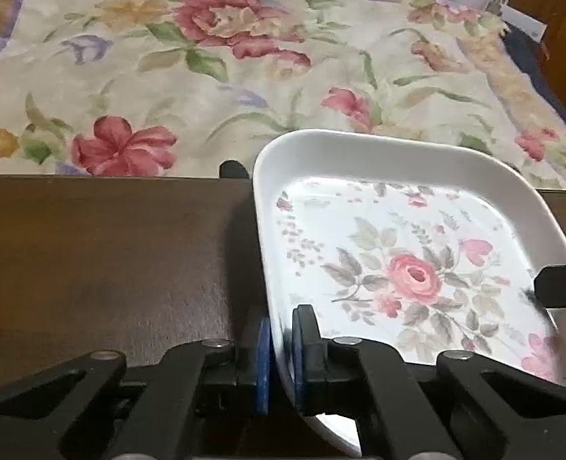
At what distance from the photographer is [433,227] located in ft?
0.745

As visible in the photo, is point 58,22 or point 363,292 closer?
point 363,292

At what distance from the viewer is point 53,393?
8.6cm

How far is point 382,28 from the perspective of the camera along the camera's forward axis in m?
1.064

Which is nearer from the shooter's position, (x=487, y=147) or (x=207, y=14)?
(x=487, y=147)

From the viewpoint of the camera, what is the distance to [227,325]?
0.594 ft

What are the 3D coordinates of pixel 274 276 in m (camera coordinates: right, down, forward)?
(-0.003, 0.017, 0.179)

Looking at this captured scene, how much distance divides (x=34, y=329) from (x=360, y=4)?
1.153 metres

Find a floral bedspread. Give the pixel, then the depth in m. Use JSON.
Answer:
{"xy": [215, 57], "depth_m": 0.808}

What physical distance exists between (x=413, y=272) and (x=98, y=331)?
0.414ft

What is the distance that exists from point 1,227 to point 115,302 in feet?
0.198

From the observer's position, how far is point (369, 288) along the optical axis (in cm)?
19.5

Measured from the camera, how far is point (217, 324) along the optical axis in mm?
181

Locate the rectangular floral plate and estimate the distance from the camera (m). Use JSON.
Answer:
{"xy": [408, 268], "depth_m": 0.207}

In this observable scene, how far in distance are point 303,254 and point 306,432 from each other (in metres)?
0.071

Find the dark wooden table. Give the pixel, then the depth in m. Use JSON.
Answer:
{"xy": [58, 261], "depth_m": 0.181}

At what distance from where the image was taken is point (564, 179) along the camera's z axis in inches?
32.65

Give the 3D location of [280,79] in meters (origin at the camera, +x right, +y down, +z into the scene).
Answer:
(-0.004, -0.248, 0.812)

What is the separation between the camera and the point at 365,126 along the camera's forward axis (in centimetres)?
79.0

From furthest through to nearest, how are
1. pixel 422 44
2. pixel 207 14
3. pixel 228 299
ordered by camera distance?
pixel 422 44 > pixel 207 14 > pixel 228 299
